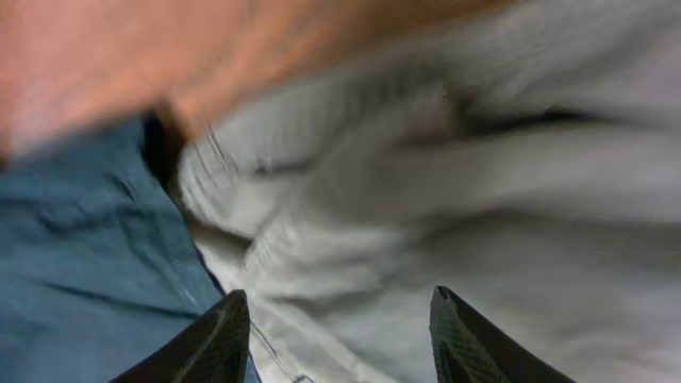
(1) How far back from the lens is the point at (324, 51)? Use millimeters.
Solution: 148 mm
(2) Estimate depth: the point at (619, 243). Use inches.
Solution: 5.2 in
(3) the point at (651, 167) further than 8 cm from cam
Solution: Yes
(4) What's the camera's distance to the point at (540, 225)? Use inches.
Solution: 5.4 in
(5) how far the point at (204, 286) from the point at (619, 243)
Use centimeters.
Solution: 19.6 cm
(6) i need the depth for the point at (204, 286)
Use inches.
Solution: 7.6 in
